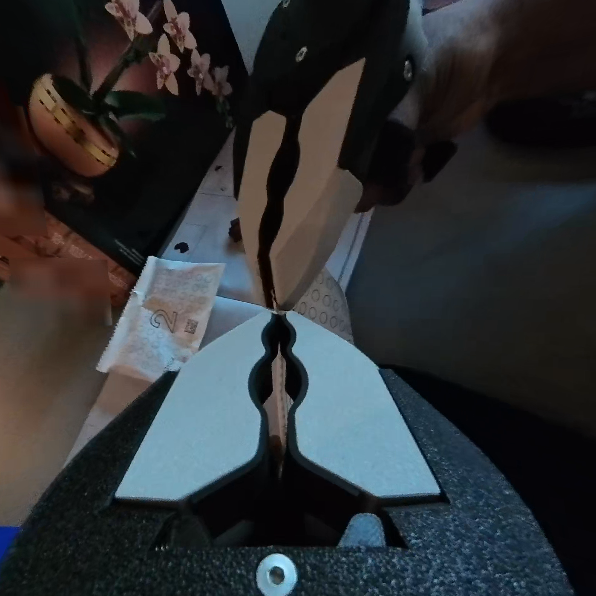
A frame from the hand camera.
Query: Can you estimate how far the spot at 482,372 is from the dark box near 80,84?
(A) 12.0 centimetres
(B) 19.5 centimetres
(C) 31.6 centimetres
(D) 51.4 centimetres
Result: C
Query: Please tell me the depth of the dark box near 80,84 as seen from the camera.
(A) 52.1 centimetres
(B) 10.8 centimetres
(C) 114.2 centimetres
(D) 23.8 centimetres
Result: D
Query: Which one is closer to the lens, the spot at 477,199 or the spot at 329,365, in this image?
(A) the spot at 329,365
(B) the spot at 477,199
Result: A
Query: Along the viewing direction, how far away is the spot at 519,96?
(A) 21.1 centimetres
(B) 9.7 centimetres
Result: A
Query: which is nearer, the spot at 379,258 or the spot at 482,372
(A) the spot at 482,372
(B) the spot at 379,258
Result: A
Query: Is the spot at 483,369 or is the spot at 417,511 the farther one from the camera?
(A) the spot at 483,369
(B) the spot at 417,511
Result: A
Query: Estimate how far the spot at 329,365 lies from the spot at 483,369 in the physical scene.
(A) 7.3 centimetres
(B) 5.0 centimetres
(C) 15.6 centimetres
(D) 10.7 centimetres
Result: C
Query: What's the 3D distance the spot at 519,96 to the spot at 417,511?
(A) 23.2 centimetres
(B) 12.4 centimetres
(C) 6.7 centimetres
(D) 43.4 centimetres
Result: A
